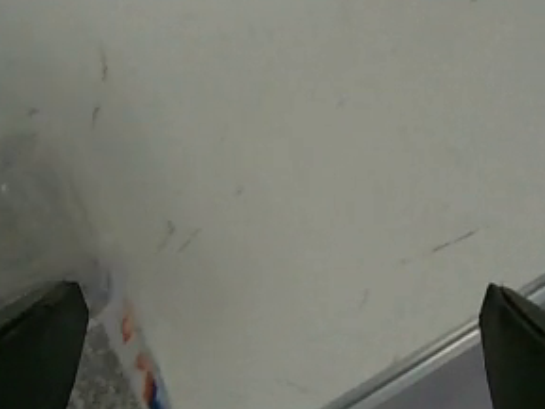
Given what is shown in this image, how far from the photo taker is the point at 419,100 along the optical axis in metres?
0.37

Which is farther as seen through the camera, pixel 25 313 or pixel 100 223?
pixel 100 223

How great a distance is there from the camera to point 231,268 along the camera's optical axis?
38.7 centimetres

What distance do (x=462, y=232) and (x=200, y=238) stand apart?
0.15 metres

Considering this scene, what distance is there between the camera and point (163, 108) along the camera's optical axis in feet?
1.12

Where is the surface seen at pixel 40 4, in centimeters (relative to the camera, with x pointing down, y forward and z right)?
(-8.3, 30.8, -9.6)

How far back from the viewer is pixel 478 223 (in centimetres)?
41.8

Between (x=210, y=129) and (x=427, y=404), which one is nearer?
(x=210, y=129)

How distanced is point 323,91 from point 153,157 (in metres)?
0.09

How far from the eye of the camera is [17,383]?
0.12 meters

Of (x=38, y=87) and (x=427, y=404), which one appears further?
(x=427, y=404)

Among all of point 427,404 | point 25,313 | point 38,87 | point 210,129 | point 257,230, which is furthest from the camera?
point 427,404

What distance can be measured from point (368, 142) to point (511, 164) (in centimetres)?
9.0

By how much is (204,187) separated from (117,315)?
8.0 cm

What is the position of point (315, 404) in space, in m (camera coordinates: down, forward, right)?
(0.121, 0.453, 0.027)

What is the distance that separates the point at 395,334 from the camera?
440 mm

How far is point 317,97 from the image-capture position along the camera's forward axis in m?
0.36

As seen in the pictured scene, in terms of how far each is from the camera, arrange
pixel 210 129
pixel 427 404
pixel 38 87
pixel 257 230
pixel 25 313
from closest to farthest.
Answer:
pixel 25 313 < pixel 38 87 < pixel 210 129 < pixel 257 230 < pixel 427 404

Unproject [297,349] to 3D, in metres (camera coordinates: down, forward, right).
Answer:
(0.082, 0.423, 0.014)

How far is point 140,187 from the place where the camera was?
355 millimetres

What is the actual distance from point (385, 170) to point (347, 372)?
13.3 cm

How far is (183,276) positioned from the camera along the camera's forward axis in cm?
38.2

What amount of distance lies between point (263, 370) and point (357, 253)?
0.285 feet
